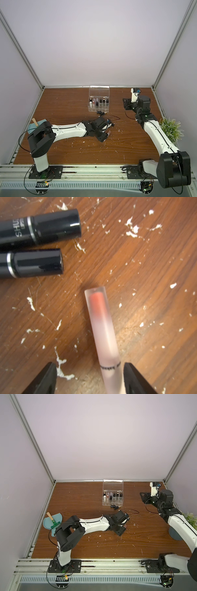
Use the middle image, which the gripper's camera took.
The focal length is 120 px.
Give the straight-line distance between the frosted beige-pink lipstick located at (x=104, y=335) and the tool tip. (in millimeters)
25

